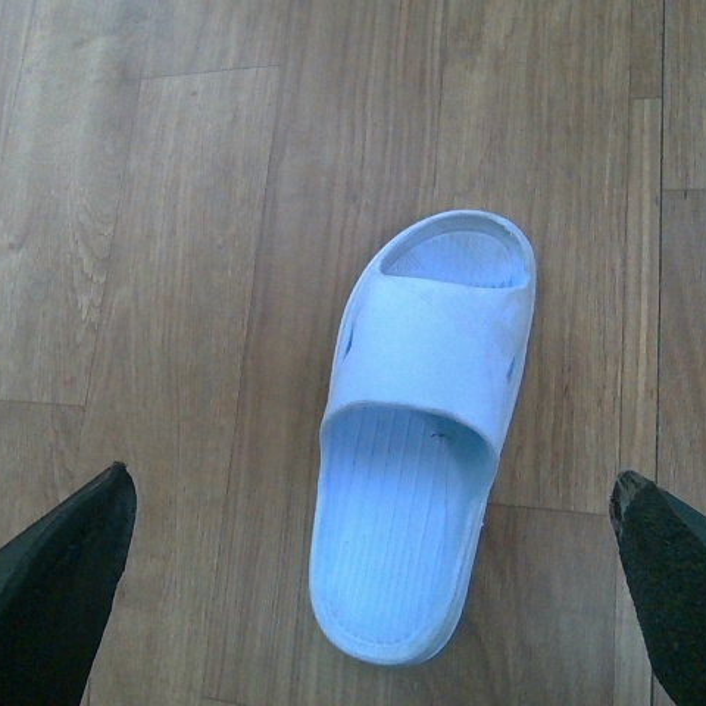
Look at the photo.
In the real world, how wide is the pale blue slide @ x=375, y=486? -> 0.087 m.
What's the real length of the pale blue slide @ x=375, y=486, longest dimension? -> 0.232 m.
